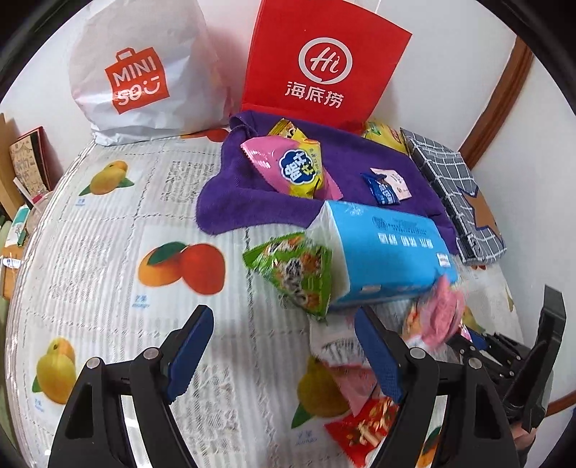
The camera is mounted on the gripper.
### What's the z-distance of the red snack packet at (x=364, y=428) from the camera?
11.4 cm

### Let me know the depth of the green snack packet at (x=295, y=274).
16.2 cm

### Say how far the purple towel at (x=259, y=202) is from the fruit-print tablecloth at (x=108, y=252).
16.0 cm

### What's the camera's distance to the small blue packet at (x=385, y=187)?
29.9 cm

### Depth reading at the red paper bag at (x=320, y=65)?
24.4 cm

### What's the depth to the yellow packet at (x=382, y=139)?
37.6 cm

